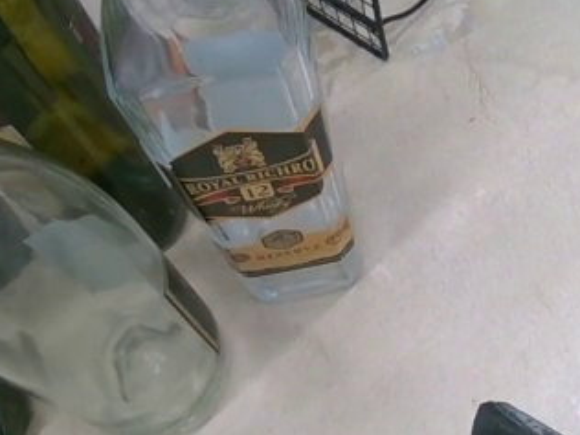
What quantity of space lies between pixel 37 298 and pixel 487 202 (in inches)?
9.77

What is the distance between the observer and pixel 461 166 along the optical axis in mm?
435

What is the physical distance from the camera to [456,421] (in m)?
0.376

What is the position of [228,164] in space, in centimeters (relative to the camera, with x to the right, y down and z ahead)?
(-2.3, -1.9, 29.1)

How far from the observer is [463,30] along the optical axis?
47.4 centimetres

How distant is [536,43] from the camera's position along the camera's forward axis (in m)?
0.461

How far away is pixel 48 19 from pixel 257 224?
11.5 centimetres

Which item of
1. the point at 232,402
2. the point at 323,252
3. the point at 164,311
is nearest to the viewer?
the point at 164,311

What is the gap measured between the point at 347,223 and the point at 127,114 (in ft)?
0.431

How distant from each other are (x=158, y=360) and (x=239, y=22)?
0.154 metres

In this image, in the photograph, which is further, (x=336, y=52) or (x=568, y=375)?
(x=336, y=52)

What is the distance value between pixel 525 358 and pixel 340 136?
16.2 centimetres

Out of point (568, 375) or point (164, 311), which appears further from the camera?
point (568, 375)

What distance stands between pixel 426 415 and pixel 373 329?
5.2cm

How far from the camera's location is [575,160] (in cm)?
42.4

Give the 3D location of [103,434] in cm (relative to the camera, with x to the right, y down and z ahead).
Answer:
(-9.8, 11.4, 40.6)

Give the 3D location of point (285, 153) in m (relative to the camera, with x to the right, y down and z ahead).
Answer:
(-0.002, -0.023, 0.290)

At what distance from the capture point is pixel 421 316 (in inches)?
15.82

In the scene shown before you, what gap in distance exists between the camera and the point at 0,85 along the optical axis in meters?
0.308

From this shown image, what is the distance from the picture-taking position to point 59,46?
12.50 inches

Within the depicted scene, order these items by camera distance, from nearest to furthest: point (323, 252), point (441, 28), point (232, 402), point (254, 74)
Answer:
1. point (254, 74)
2. point (323, 252)
3. point (232, 402)
4. point (441, 28)

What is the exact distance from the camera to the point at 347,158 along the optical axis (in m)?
0.452
